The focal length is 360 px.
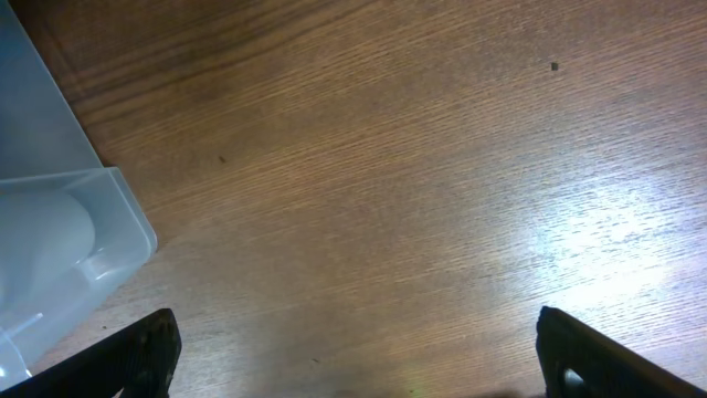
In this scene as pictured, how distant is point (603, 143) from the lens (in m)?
0.226

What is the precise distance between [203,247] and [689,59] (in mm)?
340

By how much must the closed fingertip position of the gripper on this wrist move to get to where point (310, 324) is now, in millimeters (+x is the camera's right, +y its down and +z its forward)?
(-31, 65, 189)

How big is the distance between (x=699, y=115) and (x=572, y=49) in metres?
0.088

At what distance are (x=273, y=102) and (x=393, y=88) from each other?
0.080 m

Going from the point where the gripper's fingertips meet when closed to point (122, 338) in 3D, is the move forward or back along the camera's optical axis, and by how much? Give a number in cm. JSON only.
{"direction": "back", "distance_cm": 2.0}

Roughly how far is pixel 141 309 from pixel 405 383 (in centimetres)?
22.7

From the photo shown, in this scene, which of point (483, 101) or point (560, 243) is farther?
point (560, 243)

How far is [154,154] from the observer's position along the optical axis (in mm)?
258

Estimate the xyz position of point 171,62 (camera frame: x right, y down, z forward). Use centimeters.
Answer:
(-12.0, -9.1, 23.9)

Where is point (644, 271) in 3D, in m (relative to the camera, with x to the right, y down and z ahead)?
(0.204, 0.051, 0.246)

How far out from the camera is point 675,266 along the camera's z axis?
0.243m

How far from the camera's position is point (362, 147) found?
0.242 metres

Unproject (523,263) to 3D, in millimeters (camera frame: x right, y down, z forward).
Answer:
(122, 47, 253)

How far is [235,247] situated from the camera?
272mm

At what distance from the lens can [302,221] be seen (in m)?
0.261

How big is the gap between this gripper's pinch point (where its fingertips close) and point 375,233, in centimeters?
16.4

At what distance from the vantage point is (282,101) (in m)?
0.239

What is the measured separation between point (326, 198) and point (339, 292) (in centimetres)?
7.5

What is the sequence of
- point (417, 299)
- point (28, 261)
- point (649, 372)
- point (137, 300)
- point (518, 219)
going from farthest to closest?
1. point (137, 300)
2. point (417, 299)
3. point (518, 219)
4. point (28, 261)
5. point (649, 372)

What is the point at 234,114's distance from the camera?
0.800 ft

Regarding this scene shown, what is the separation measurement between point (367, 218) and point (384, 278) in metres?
0.048

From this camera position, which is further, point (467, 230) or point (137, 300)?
point (137, 300)

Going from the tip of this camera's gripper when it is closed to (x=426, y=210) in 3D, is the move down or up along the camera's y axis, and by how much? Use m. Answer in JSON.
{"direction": "up", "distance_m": 0.026}

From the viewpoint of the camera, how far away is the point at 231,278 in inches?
11.01

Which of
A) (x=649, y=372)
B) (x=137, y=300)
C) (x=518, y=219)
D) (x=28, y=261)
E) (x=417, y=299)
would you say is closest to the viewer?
(x=649, y=372)
